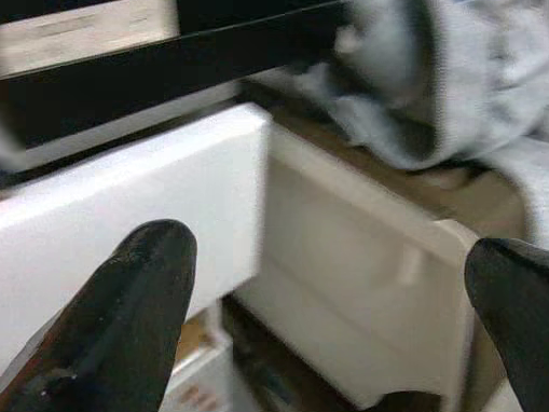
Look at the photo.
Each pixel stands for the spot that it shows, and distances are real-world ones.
The distance from pixel [129, 407] to pixel [16, 126] is 17.2 centimeters.
Comparing pixel [129, 407] with pixel [219, 69], the nearer to the camera is pixel [129, 407].
In the comparison between pixel [512, 222] and pixel [57, 13], the closer to the camera is pixel [57, 13].
Comparing pixel [16, 126] and pixel [339, 85], the smaller distance from the camera belongs to pixel [16, 126].
Pixel [219, 69] and pixel [38, 22] are 10.0 centimeters apart.
